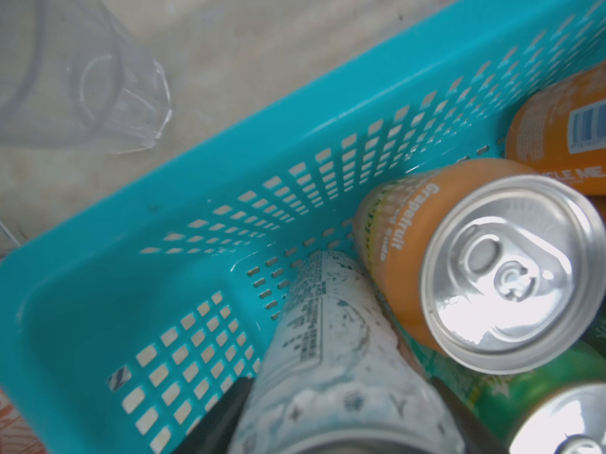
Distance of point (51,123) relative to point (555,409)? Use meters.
0.20 m
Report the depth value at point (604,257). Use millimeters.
61 mm
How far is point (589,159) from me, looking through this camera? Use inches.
4 in
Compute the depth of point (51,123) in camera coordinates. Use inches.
4 in
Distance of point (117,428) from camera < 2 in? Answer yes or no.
No
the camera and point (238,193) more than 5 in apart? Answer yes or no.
No
